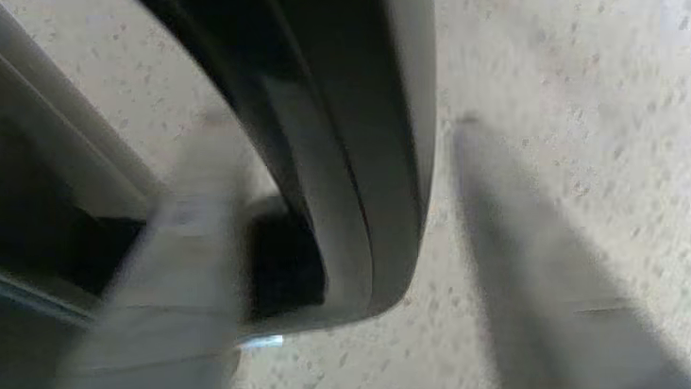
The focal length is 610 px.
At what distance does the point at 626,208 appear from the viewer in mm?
212

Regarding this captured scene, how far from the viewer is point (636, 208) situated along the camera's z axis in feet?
0.693

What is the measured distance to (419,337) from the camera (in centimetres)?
19.9

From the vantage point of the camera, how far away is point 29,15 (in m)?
0.264

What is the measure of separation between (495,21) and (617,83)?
2.02 inches

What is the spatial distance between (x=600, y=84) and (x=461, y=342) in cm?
10.9

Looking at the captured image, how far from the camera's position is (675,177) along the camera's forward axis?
214mm

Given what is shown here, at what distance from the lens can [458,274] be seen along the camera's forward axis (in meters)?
0.208

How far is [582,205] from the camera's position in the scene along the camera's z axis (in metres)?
0.213

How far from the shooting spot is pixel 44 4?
0.868ft

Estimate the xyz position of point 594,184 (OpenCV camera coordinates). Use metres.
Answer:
(0.085, -0.004, 0.215)

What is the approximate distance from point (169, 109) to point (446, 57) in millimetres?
114

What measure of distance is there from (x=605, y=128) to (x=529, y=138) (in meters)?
0.027

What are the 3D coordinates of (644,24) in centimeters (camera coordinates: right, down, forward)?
(11.4, -6.5, 23.8)

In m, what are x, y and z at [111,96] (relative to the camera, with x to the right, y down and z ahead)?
(-0.099, -0.041, 0.249)

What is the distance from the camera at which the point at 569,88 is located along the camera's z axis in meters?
0.230

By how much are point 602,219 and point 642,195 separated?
16 millimetres
